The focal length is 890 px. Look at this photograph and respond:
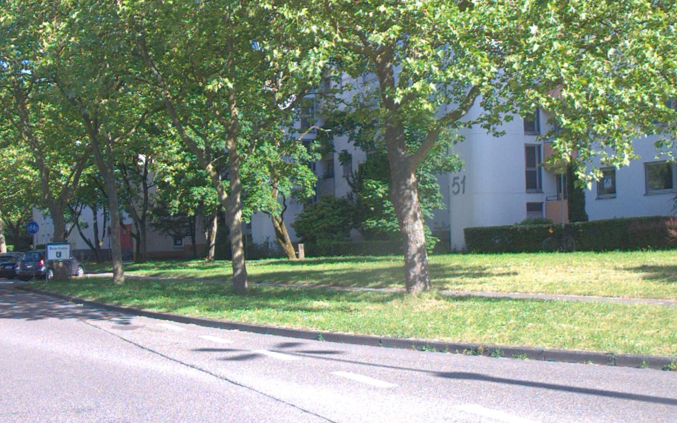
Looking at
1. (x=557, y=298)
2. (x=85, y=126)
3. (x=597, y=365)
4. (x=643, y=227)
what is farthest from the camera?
(x=85, y=126)

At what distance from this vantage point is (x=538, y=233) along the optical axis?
38.9 meters

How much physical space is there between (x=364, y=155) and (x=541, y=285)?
1366 inches

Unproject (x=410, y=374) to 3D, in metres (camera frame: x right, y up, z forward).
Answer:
(0.86, -1.86, 10.62)

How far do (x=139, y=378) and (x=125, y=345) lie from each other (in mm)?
4033

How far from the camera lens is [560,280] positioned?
80.3ft

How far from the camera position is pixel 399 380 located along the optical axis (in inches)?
403

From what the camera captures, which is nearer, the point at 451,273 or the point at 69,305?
the point at 69,305

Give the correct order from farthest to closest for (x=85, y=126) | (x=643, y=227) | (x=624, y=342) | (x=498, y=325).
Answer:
(x=85, y=126) > (x=643, y=227) > (x=498, y=325) > (x=624, y=342)

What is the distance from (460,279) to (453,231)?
18079 mm

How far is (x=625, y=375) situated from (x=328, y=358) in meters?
3.98

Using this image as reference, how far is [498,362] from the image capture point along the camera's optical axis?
11653 mm

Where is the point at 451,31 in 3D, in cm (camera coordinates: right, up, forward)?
(191, 292, 1538)

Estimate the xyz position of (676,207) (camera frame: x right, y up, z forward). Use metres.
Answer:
(14.48, 0.14, 39.11)

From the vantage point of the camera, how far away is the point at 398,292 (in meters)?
23.6

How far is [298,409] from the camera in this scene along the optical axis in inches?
336

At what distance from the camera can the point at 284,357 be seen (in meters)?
12.6

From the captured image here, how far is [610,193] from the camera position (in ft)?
138

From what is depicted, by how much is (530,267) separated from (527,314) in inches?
487

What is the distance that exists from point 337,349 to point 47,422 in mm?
6163

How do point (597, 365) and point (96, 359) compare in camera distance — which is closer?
point (597, 365)

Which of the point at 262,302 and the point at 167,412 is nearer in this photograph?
the point at 167,412

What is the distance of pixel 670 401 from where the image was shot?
8651 millimetres
